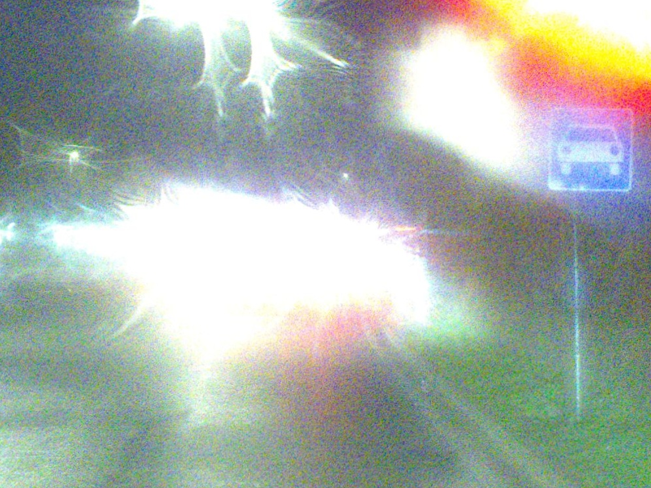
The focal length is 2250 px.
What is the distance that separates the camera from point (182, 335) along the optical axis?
77.1m

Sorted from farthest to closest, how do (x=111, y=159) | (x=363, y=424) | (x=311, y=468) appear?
(x=111, y=159) → (x=363, y=424) → (x=311, y=468)

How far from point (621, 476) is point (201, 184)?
64.8m

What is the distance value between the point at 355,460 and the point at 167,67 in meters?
62.3

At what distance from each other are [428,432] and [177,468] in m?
2.44

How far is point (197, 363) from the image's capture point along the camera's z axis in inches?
3036

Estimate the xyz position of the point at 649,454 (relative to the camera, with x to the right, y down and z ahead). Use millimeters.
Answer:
(1951, 1263, 13594)

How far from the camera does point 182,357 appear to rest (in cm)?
7715

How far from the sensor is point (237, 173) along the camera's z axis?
77.3m

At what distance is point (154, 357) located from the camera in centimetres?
7709

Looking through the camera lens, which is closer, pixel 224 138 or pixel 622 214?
pixel 622 214

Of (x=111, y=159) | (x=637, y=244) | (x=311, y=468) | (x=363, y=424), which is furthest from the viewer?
(x=111, y=159)

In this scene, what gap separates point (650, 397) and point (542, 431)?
33.9 inches

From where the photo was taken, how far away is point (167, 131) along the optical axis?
77.1m

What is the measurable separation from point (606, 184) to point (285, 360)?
61.1 meters

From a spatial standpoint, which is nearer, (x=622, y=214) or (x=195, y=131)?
(x=622, y=214)

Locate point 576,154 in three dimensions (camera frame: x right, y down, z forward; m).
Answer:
(1.82, -0.64, 16.35)

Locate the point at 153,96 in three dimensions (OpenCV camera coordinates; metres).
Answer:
(-5.90, -5.04, 77.04)

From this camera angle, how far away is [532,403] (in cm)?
1830

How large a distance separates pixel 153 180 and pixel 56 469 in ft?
206

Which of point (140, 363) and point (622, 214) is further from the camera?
point (140, 363)

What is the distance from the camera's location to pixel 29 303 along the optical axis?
40.8 m

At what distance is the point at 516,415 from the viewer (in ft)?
53.3
